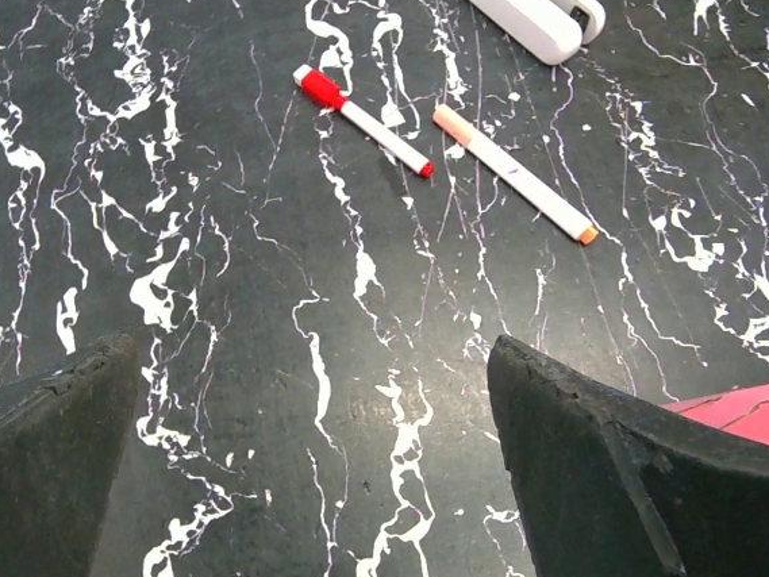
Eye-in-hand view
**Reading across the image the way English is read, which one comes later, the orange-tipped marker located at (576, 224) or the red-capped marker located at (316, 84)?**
the orange-tipped marker

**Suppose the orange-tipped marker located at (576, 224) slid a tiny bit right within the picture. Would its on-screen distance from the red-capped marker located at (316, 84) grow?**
yes

